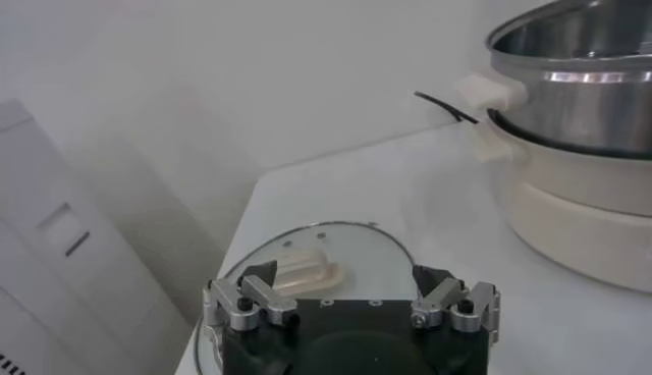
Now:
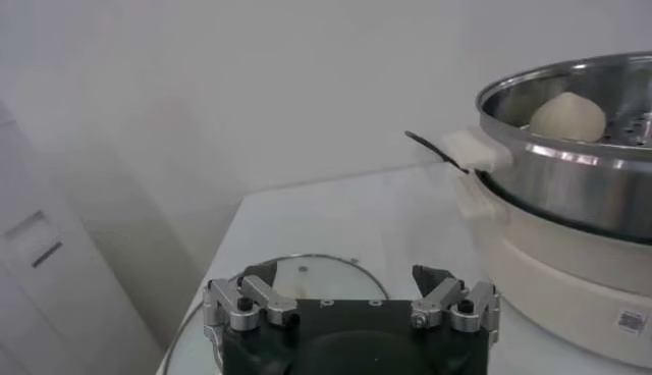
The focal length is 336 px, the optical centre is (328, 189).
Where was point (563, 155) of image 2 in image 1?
[585, 78]
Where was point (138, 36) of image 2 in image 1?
[139, 21]
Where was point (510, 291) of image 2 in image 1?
[532, 236]
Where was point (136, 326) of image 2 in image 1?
[167, 309]
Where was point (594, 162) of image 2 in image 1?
[619, 79]
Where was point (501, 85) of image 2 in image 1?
[513, 24]
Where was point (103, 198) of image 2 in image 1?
[123, 189]
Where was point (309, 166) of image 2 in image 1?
[320, 139]
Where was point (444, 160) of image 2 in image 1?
[459, 119]
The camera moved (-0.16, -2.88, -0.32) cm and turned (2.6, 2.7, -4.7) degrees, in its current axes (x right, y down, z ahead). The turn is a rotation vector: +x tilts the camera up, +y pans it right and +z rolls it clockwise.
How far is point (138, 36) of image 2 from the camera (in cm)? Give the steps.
In image 1: (139, 21)
Lens distortion: small
With the camera's turn undone = (139, 21) rotated by (-2.6, -2.7, 4.7) degrees = (136, 20)
Shift in y = 20 - 36 = -16 px
Pixels from centre = 20 - 189 = -169 px
Depth = (focal length × move down - pixels from centre × move ahead) / shift = (336 × (-2.88) - (-169) × (-0.32)) / (-16) = (-967.68 - 54.08) / (-16) = -1021.76 / (-16) = 63.9 cm
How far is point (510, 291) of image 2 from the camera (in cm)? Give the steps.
In image 1: (532, 236)
Lens distortion: small
With the camera's turn undone = (532, 236) rotated by (-2.6, -2.7, 4.7) degrees = (508, 266)
Shift in y = 266 - 291 = -25 px
Pixels from centre = 266 - 189 = 77 px
Depth = (focal length × move down - pixels from centre × move ahead) / shift = (336 × (-2.88) - 77 × (-0.32)) / (-25) = (-967.68 - (-24.64)) / (-25) = -943.04 / (-25) = 37.7 cm
